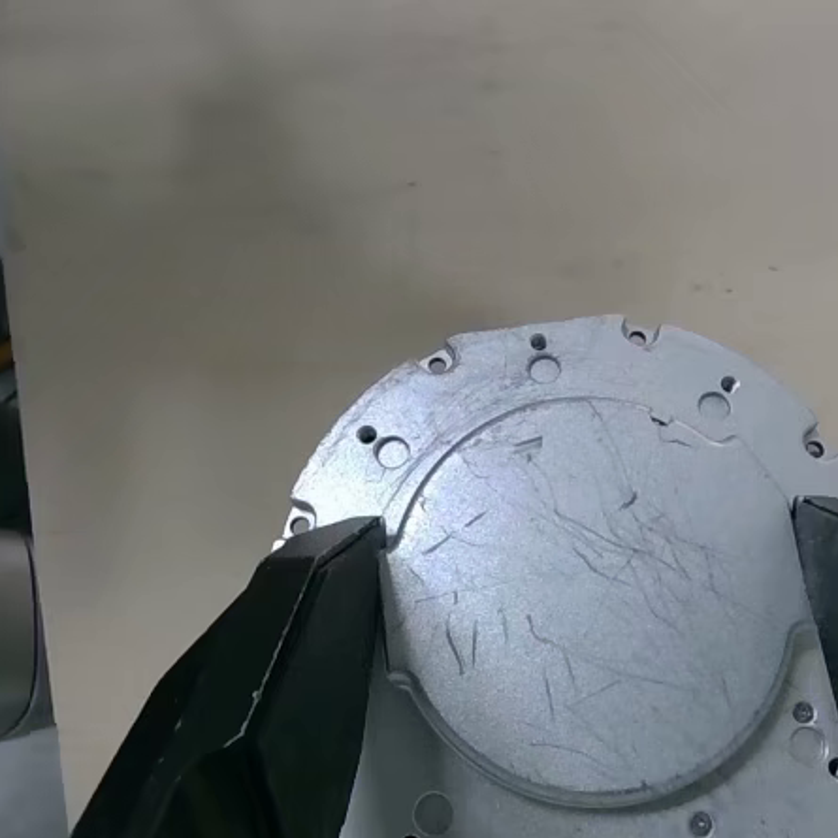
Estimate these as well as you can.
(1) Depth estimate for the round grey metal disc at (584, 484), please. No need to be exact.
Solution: 10 centimetres
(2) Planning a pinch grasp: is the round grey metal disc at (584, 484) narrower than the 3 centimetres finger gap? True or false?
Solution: False
